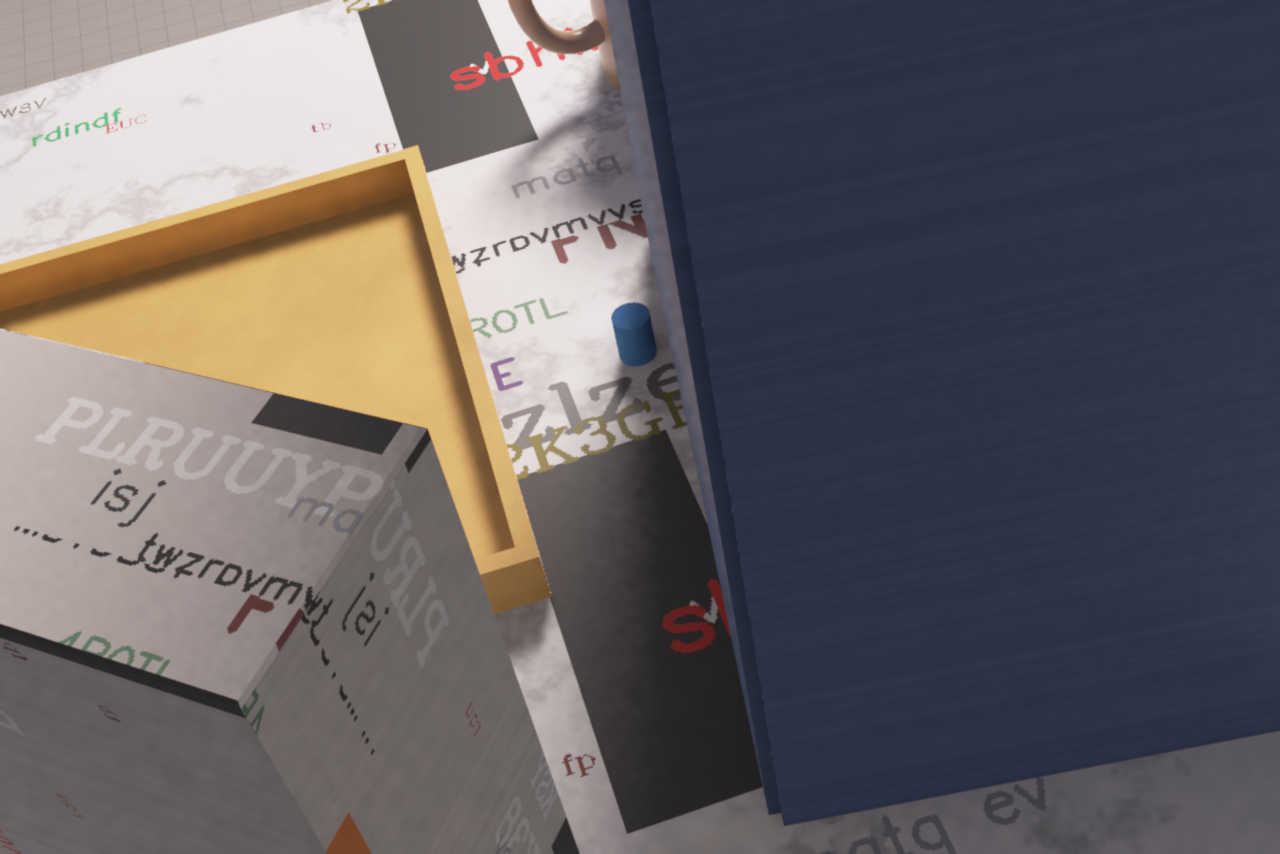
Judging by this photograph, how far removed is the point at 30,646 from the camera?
254 mm

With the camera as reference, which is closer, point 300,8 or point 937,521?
point 937,521

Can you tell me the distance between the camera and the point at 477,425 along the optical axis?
0.56 meters

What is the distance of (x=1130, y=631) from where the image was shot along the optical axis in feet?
1.30

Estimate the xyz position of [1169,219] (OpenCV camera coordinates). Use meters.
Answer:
(0.100, -0.039, 0.299)

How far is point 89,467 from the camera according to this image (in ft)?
0.91

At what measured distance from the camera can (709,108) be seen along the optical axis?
26.8 cm

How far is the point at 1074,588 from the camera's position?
380 mm

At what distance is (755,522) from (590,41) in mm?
380

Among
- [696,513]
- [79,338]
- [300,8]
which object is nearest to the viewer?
[696,513]

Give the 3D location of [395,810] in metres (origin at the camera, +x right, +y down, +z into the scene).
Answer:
(-0.044, 0.070, 0.289)

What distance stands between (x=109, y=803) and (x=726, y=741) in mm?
208

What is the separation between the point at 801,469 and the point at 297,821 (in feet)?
0.43

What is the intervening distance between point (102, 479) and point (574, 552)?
26.0 cm

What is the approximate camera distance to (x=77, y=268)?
0.64 meters

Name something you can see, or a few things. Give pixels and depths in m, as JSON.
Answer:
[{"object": "cap", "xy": [634, 334], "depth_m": 0.564}]

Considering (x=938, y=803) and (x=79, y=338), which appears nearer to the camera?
(x=938, y=803)

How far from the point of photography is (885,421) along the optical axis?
32.9 cm
